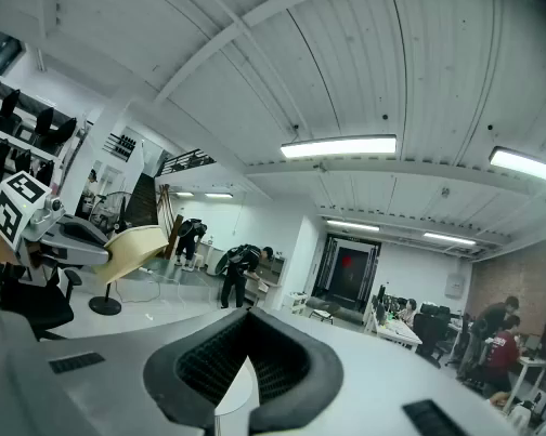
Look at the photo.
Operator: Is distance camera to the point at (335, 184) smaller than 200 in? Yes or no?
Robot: yes
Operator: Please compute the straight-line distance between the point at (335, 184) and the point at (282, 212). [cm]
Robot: 156.5 cm
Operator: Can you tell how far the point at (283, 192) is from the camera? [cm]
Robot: 446.7 cm
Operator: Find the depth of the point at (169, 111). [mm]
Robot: 2011 mm
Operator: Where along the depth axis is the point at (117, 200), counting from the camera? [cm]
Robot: 150.0 cm
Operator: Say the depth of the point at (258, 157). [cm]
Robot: 312.4 cm
